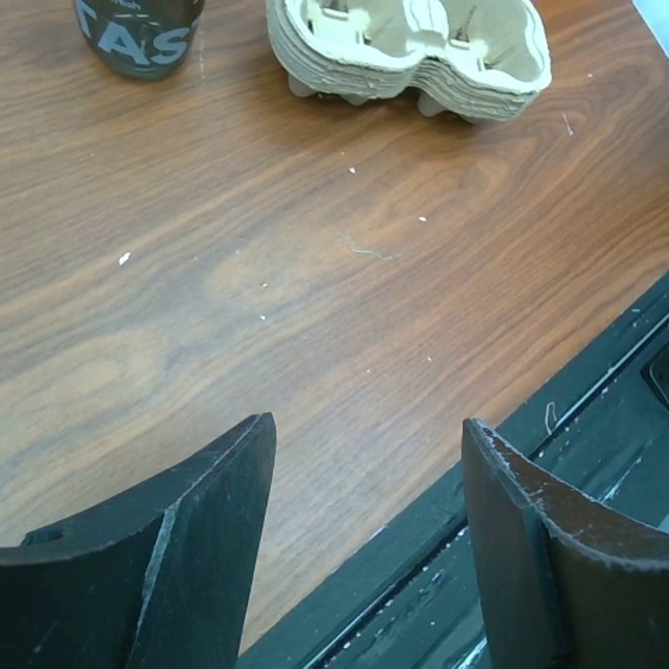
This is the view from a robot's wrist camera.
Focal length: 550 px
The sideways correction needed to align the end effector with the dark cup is 13.7 cm left.
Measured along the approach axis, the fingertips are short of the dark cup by 25.7 cm.
